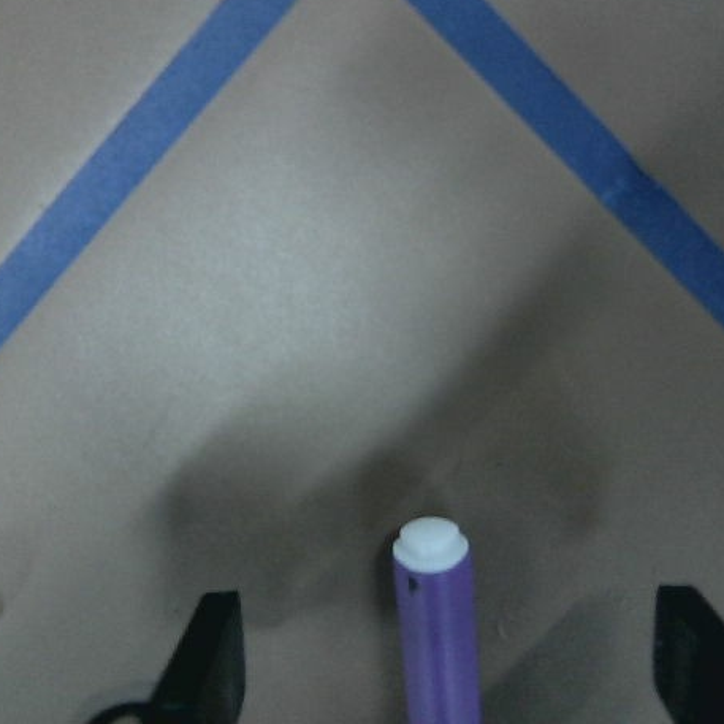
The distance from the fingertips to the purple pen near (431, 548) is 2.3 cm.
